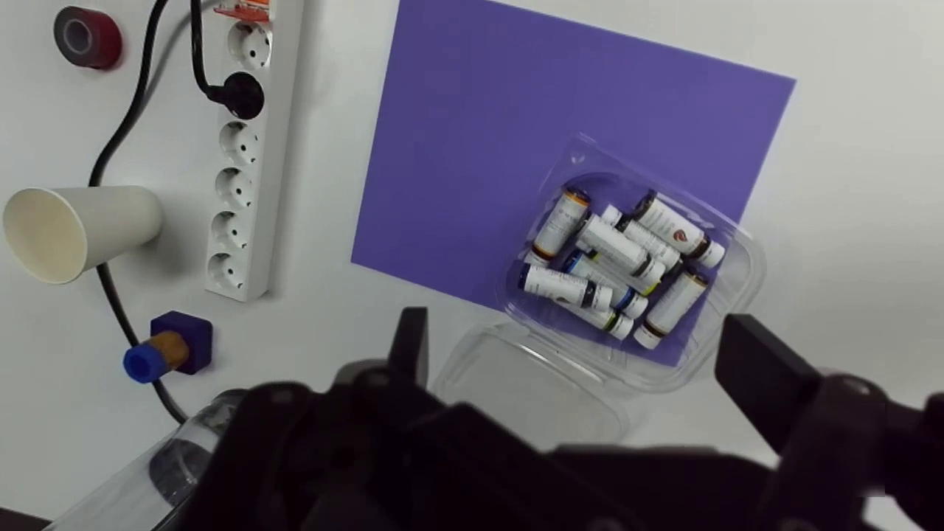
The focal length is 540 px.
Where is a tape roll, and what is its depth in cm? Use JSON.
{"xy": [103, 41], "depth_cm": 50.1}
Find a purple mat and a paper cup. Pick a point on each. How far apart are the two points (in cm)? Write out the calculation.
Purple mat: at (457, 147), depth: about 48.7 cm
Paper cup: at (122, 221), depth: about 51.2 cm
Offset in the image plane: about 32.5 cm
Depth offset = 51.2 - 48.7 = 2.5 cm
Distance = sqrt(offset in the image plane^2 + depth offset^2) = sqrt(32.5^2 + 2.5^2) = 32.6 cm
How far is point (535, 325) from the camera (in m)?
0.517
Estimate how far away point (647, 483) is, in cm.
8.8
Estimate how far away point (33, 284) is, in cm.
62.7
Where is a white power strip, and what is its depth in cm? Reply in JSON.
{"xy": [277, 162], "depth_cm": 51.4}
